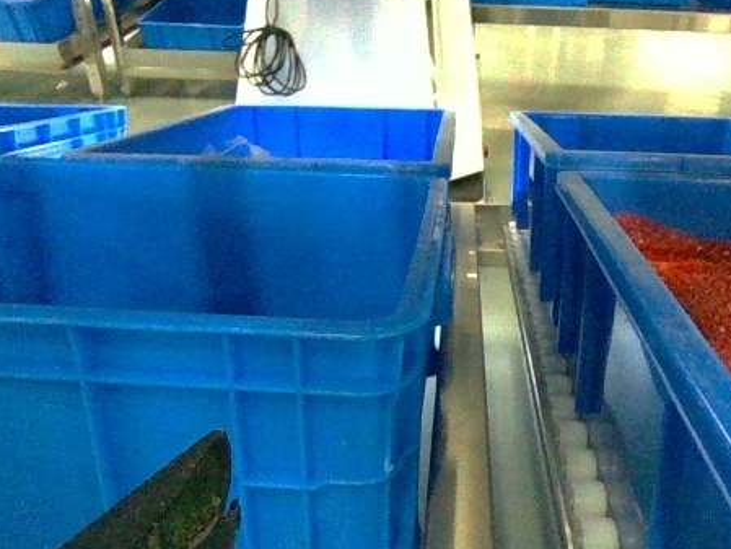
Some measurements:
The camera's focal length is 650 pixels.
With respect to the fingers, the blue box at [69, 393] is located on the left.
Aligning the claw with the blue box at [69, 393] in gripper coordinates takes 16.9 cm to the left and 10.1 cm down.
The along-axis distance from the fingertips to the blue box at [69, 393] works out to 13.9 cm.
